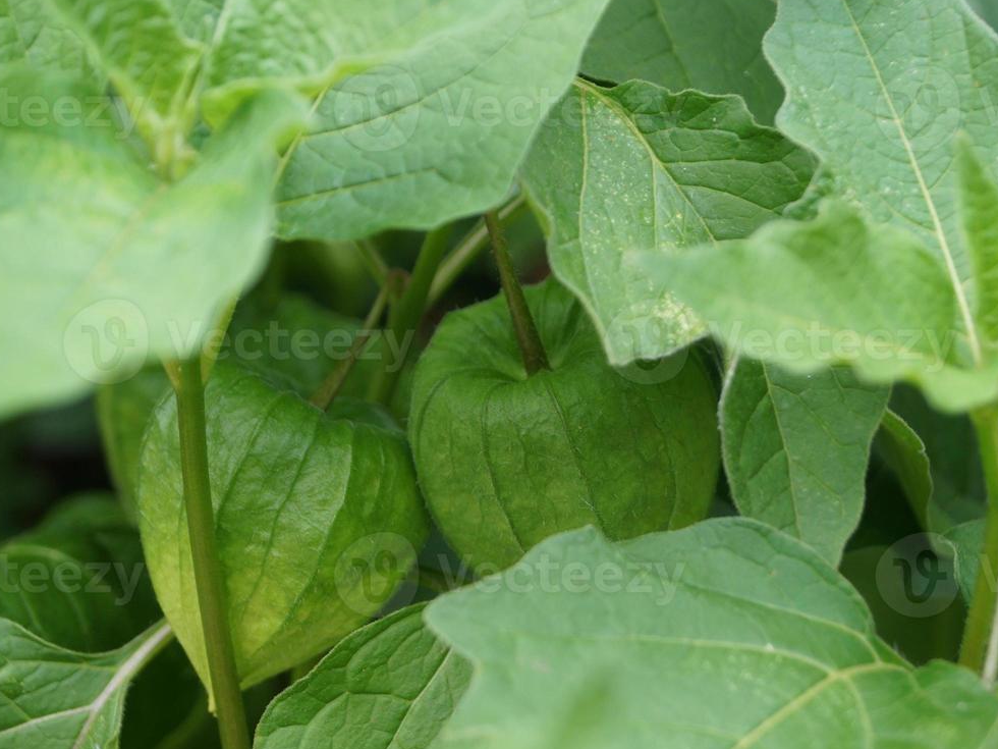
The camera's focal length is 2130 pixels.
Operator: Tell me: point column 323, row 218 or point column 25, row 583, which is nearer the camera?
Robot: point column 323, row 218
Operator: Work out how far point column 779, row 159 is from the camera's viewpoint. Measure in inches.
Robot: 11.7 inches
Operator: How far from the camera would you say the thick green stem seen at column 991, row 546 is, in inches?
Robot: 10.3 inches
Operator: When you look at this photo, can you tell me which of the two, the green leaf seen at column 711, row 669 or the second husk pod seen at column 555, row 434, is positioned farther away from the camera that took it?
Robot: the second husk pod
Operator: Is the plant stem seen at column 216, row 618 nearer than 8.2 inches to the camera or not? (Y/N)
Robot: N
